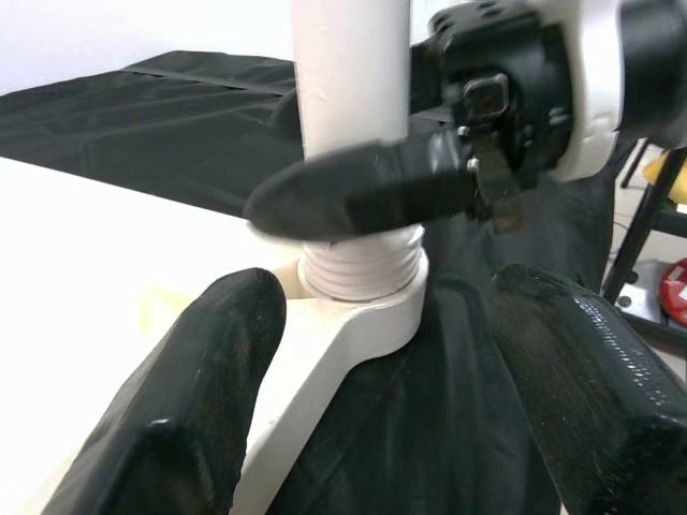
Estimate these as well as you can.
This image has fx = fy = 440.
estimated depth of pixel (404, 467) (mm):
170
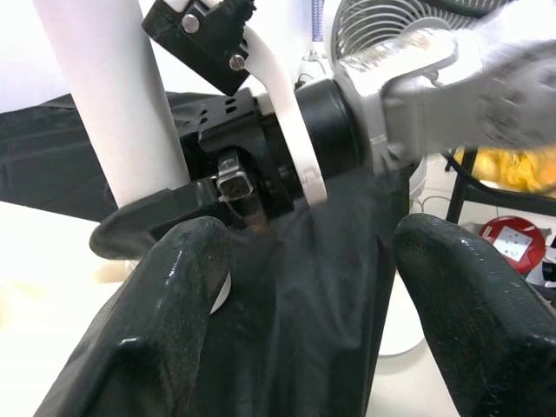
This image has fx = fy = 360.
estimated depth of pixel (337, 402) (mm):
173
